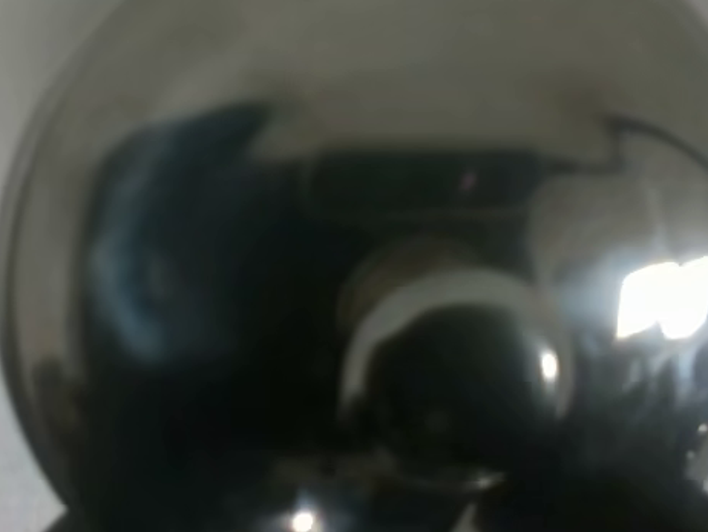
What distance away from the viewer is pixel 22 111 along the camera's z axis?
16.5 centimetres

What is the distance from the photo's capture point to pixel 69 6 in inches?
6.39

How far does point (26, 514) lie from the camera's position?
0.181m

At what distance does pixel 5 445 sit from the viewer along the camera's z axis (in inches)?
7.00

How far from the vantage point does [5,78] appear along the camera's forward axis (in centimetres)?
16.4

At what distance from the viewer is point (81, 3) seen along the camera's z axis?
162 mm

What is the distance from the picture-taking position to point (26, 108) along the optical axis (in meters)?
0.165

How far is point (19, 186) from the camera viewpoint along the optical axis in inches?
6.61

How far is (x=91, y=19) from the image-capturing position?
0.163 meters
